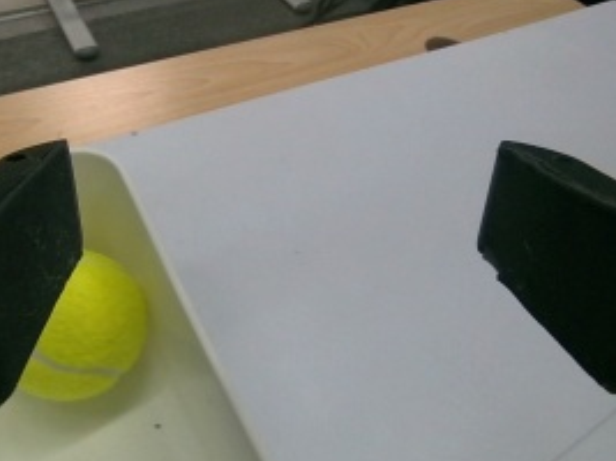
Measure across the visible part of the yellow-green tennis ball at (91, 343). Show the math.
Real size ≈ 5.9 cm
Edges: (64, 399), (125, 273)
Apparent size = sqrt((125 - 64)^2 + (399 - 273)^2) = 140 px
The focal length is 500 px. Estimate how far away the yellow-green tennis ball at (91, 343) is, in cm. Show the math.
Depth = focal length * real size / apparent size = 500 * 5.9 / 140 = 21.1 cm
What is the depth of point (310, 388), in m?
0.253
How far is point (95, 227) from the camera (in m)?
0.236
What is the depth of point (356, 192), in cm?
34.4
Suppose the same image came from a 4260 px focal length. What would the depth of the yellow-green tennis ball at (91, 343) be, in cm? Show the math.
Depth = focal length * real size / apparent size = 4260 * 5.9 / 140 = 179.5 cm
